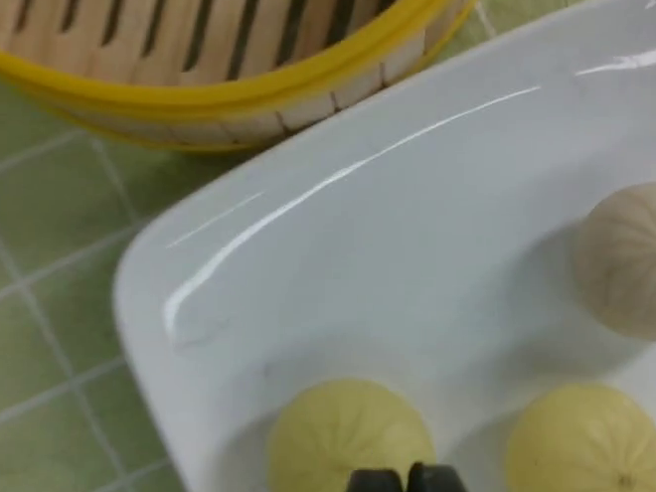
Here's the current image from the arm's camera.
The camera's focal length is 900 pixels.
Question: What's the z-distance of the spot at pixel (143,82) from the camera (m)?
Answer: 0.299 meters.

Question: Checking: how far is the plate at (416,256) from the yellow buns at (342,441) (m)?
Answer: 0.074 meters.

Question: What's the z-distance of the yellow buns at (342,441) from the camera (m)?
Answer: 0.281 meters.

Question: Compute the depth of the spot at pixel (214,483) in camera coordinates. I need it in m.
Answer: 0.309 meters.

Question: The plate at (416,256) is less than 0.13 meters from camera, true? Return a boolean.
Answer: False

Question: The spot at pixel (252,154) closer than 0.2 meters to the lens? Return a boolean.
Answer: False

Question: Can you estimate how far the spot at pixel (138,167) is from the spot at pixel (252,154) (m)?
Answer: 0.042 meters.

